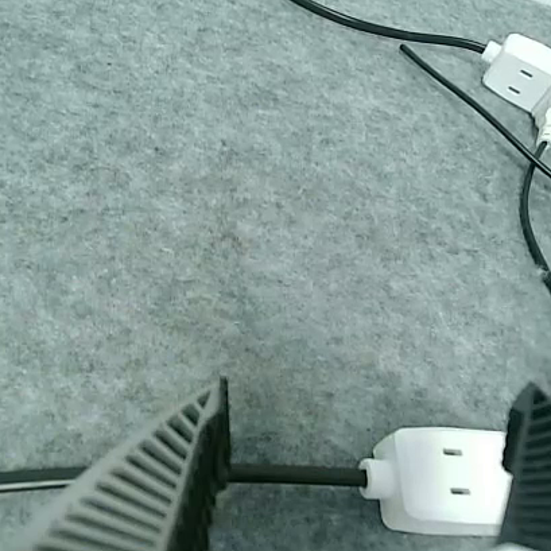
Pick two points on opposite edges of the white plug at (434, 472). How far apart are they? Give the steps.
Actual size ≈ 3.1 cm
Opposite edges: (432, 534), (436, 428)
Apparent size = √((436 − 432)² + (534 − 428)²) = 106 px
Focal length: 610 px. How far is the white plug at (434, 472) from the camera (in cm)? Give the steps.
Depth = focal length × actual size / apparent size = 610 × 3.1 / 106 = 17.8 cm
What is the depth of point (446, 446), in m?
0.188
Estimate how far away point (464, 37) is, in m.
0.374
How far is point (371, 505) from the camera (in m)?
0.190
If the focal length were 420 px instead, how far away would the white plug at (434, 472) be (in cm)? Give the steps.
Depth = focal length × actual size / apparent size = 420 × 3.1 / 106 = 12.3 cm
